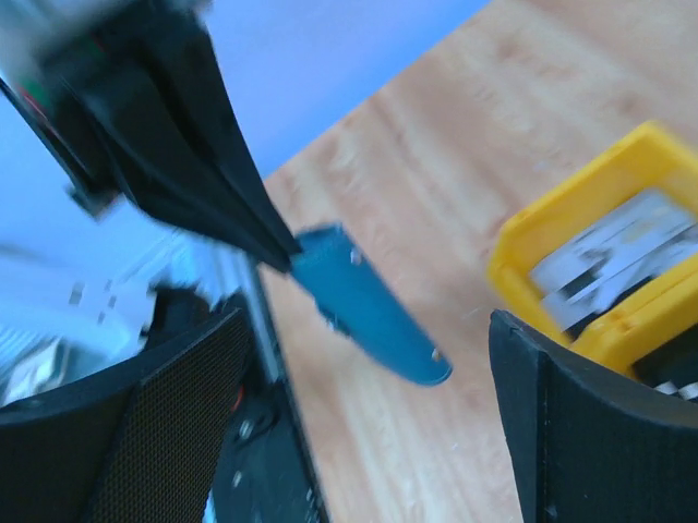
What's nearer the camera in this picture, pixel x=522, y=165 or pixel x=413, y=146? Answer in a sentence. I'd say pixel x=522, y=165.
What's nearer the camera in this picture, pixel x=72, y=374 or pixel x=96, y=341? Answer in a sentence. I'd say pixel x=96, y=341.
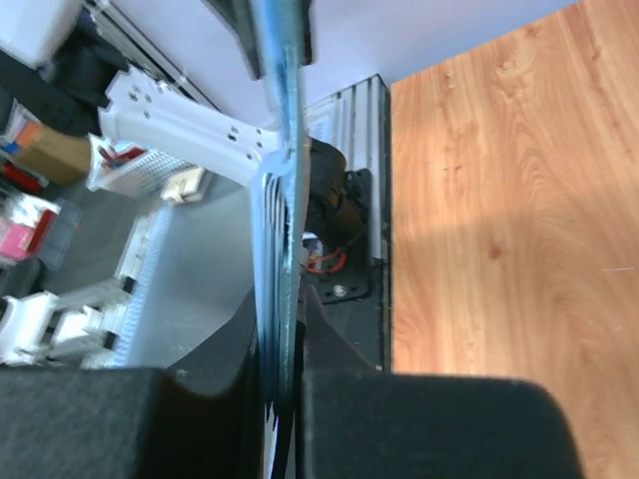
What's nearer the camera in this picture, pixel x=500, y=239 or pixel x=159, y=449? Answer in a sentence. I'd say pixel x=159, y=449.
What's nearer the camera in this picture, pixel x=431, y=50 or pixel x=144, y=282? Answer in a sentence. I'd say pixel x=431, y=50.
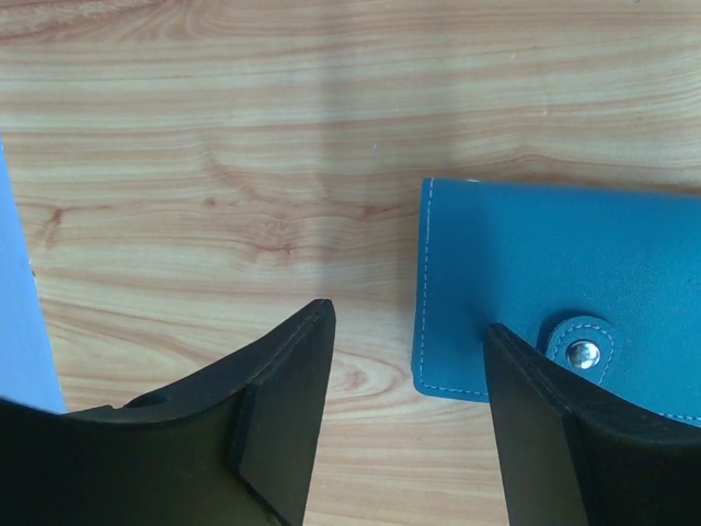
What's nearer the camera in this picture, pixel x=532, y=454 or pixel x=79, y=349? Answer in a sentence. I'd say pixel x=532, y=454.
What's nearer the camera in this picture, pixel x=558, y=426 or pixel x=285, y=193? Answer in a sentence. I'd say pixel x=558, y=426.
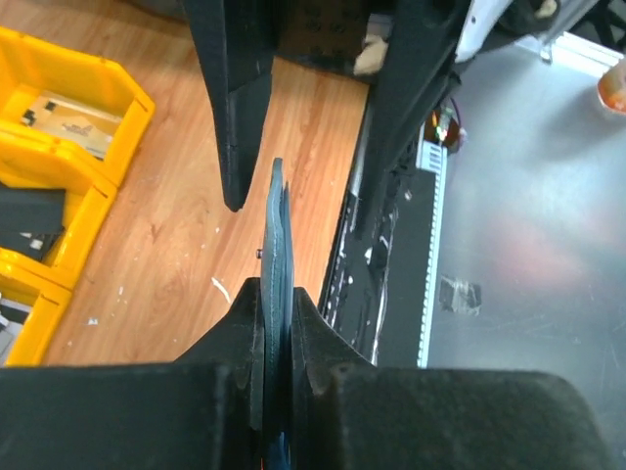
What's nearer the camera in this picture, pixel x=199, y=98 or pixel x=2, y=258? Answer in a sentence. I'd say pixel x=2, y=258.
What's nearer the camera in this picture, pixel x=10, y=245 or pixel x=594, y=162? Answer in a sentence. I'd say pixel x=10, y=245.
